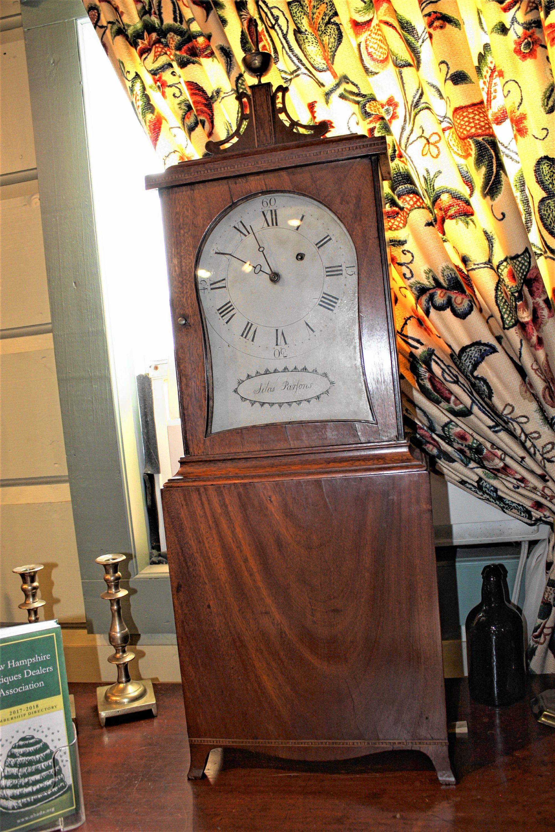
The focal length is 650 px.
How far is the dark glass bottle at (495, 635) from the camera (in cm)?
104.1
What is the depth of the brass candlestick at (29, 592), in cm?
108.7
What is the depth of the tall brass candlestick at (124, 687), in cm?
112.4
